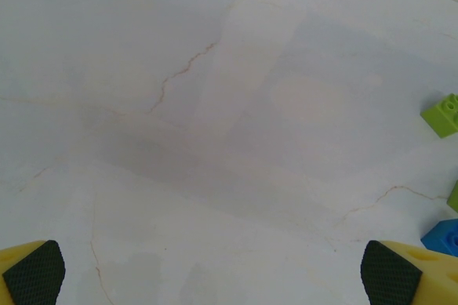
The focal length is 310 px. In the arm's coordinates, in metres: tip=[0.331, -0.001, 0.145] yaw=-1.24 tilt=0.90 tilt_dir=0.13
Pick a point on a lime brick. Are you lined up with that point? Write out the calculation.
Lime brick: pixel (444, 114)
Spot straight below the gripper: (168, 269)
Offset right in the image ≈ 0.255 m
Offset up in the image ≈ 0.135 m
Image right, in the arm's axes = (cos(yaw), sin(yaw)) = (cos(-1.24), sin(-1.24)) = (0.325, -0.946)
Image up, in the arm's axes = (-sin(yaw), cos(yaw)) = (0.946, 0.325)
Move = offset right * image right + offset up * image up = 0.255 * (0.325, -0.946) + 0.135 * (0.946, 0.325) = (0.211, -0.197) m
Target = tip + move = (0.331, -0.001) + (0.211, -0.197) = (0.542, -0.198) m
Length of the move = sqrt(0.211^2 + (-0.197)^2) = 0.289 m
Lined up (within 0.02 m)? 0.289 >= 0.02, so no
